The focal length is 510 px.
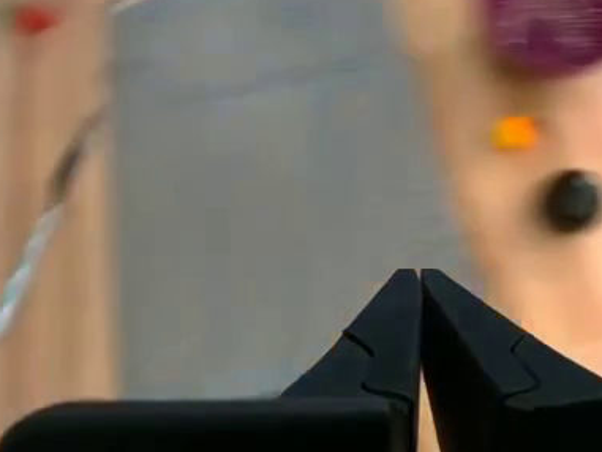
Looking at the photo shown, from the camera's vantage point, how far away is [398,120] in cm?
49.8

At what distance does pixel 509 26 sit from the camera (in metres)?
0.48

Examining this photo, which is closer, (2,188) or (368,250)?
(368,250)

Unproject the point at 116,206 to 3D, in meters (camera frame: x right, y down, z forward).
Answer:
(-0.170, -0.019, 0.511)

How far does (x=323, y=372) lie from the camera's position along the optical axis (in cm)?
6.6

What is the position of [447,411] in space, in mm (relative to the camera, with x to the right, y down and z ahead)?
(23, 29, 79)

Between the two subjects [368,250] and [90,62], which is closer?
[368,250]

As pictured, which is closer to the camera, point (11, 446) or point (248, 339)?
point (11, 446)

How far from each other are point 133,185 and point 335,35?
0.841 feet

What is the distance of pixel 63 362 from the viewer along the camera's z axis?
466 millimetres

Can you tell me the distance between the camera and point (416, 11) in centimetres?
54.2

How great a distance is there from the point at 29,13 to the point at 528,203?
0.57 metres

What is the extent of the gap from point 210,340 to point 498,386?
412 millimetres

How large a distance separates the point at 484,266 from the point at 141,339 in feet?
0.98

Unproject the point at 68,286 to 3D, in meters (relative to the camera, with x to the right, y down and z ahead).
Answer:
(-0.201, 0.053, 0.489)

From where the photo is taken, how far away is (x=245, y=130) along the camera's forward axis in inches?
20.46

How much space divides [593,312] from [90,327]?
1.405 ft

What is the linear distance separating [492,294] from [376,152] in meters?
0.17

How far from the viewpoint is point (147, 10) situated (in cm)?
59.3

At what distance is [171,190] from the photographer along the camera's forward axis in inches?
20.00

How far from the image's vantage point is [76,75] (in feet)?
1.88

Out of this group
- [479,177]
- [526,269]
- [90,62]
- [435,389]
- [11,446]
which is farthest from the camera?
[90,62]

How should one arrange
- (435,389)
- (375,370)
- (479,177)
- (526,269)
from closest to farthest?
(375,370) < (435,389) < (526,269) < (479,177)
